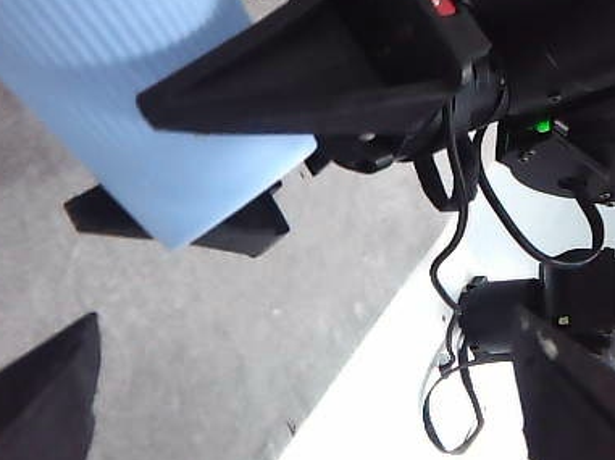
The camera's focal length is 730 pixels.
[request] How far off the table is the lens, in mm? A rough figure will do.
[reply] The camera is at 326 mm.
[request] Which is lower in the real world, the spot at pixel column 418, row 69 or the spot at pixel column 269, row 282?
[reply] The spot at pixel column 269, row 282 is lower.
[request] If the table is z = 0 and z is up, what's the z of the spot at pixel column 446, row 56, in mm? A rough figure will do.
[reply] Its height is 235 mm.
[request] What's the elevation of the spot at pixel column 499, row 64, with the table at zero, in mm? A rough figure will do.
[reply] Its height is 220 mm.
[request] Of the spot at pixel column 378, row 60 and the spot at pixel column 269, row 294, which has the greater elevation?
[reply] It's the spot at pixel column 378, row 60.
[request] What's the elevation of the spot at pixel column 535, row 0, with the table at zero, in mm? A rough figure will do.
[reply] Its height is 238 mm.
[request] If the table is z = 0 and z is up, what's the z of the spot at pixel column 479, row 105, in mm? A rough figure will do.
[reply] Its height is 213 mm.
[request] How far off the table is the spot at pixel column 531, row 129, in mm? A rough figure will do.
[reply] Its height is 210 mm.
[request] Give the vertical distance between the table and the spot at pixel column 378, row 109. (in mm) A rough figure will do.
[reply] Its height is 221 mm.
